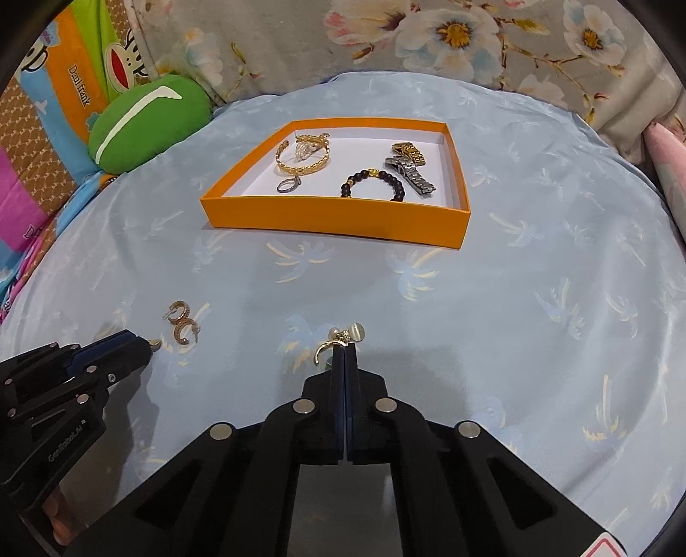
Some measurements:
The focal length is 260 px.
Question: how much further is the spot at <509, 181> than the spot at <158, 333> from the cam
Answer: The spot at <509, 181> is farther by 7.8 cm.

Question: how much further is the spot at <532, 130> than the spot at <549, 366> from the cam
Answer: The spot at <532, 130> is farther by 17.4 cm.

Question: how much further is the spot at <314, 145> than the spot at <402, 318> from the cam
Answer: The spot at <314, 145> is farther by 14.5 cm.

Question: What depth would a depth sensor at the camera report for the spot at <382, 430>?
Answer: Maybe 7.2 cm.

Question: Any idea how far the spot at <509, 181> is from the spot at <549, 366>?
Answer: Close to 20.6 cm.

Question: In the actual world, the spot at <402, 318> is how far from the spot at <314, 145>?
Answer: Roughly 24.8 cm.

